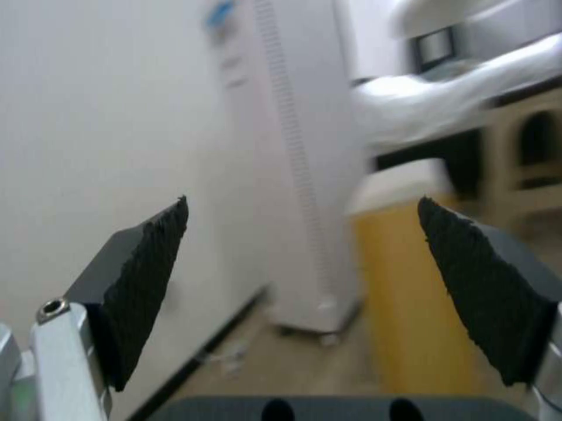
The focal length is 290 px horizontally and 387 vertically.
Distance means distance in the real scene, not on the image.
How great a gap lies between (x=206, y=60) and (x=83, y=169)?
2.399 feet

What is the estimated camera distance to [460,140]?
1.782 meters

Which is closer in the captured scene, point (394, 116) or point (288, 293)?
point (288, 293)

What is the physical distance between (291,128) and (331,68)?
0.348m

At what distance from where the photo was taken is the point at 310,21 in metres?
1.049

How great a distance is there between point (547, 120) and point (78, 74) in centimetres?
198.5

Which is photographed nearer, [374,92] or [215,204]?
[215,204]

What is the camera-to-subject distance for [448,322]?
68.7 centimetres

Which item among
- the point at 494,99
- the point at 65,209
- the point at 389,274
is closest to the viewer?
the point at 389,274

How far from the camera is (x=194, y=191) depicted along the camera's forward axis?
4.398 feet

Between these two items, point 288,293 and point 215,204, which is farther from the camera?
point 215,204

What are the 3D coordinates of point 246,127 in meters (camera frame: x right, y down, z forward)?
(-0.132, -0.226, 1.041)

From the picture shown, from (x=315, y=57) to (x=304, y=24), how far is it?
93 millimetres

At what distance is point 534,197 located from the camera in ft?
3.825

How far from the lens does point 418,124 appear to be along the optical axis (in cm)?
182.6

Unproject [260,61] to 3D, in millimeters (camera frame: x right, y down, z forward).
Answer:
(-74, -363, 925)

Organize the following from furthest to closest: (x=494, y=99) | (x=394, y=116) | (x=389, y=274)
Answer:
(x=394, y=116) > (x=494, y=99) > (x=389, y=274)

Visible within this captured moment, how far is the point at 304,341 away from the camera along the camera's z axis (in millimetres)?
1155

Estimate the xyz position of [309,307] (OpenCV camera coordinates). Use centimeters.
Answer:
(10.3, 28.1, 107.5)

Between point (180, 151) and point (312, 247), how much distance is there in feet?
2.369

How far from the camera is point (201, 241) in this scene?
134.4cm

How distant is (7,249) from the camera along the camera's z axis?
83.8cm

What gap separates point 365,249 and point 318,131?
1.425 ft
